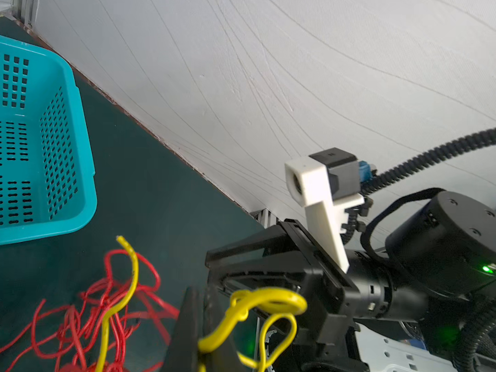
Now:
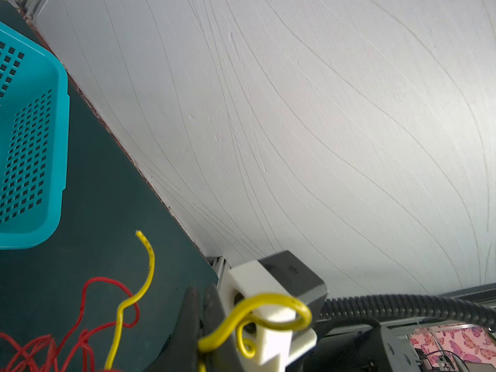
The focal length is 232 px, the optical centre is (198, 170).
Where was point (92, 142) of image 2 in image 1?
[114, 128]
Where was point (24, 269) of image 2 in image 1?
[83, 252]
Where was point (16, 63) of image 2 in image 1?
[25, 71]
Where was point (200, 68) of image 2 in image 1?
[198, 18]
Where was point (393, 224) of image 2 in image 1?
[457, 130]
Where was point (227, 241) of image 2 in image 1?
[267, 193]
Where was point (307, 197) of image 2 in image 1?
[345, 126]
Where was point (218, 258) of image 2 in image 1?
[261, 211]
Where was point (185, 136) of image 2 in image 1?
[201, 98]
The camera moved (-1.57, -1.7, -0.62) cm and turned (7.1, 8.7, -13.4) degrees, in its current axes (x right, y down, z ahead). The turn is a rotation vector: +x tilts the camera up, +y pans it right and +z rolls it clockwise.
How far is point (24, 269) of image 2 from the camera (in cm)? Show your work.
In image 1: (83, 252)
Lens distortion: small, but non-square pixels can throw off triangulation
Depth by eye ≈ 29.1 cm
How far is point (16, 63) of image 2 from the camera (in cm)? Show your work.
In image 1: (25, 71)
Lens distortion: small, but non-square pixels can throw off triangulation
Depth by eye ≈ 32.3 cm
